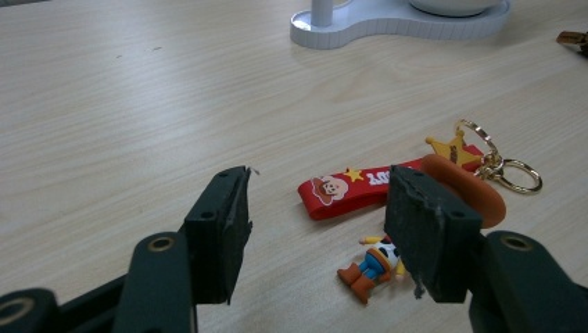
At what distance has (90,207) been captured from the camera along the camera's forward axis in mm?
151

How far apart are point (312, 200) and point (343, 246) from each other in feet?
0.081

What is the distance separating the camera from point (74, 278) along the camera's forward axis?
0.410ft

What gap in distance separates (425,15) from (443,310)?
0.270 meters

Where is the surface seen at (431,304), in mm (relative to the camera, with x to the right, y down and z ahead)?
(54, 54, 118)

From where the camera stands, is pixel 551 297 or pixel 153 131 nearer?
pixel 551 297

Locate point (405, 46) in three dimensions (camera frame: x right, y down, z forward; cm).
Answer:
(10.2, -11.0, 27.4)

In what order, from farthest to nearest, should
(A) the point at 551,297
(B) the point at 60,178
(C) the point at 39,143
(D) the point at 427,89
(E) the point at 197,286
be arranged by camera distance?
(D) the point at 427,89 → (C) the point at 39,143 → (B) the point at 60,178 → (E) the point at 197,286 → (A) the point at 551,297

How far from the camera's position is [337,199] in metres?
0.137

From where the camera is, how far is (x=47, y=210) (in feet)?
0.490

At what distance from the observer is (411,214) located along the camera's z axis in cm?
8.3

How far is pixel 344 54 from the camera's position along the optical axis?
26.4 cm

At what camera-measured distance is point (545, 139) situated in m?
0.187

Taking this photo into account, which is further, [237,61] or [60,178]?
[237,61]

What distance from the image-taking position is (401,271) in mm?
117

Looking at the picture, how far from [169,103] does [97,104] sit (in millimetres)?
52

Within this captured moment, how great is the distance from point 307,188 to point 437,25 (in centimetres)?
23.2

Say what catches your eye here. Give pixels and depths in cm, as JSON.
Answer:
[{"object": "red keychain", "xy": [359, 183], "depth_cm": 14.5}]
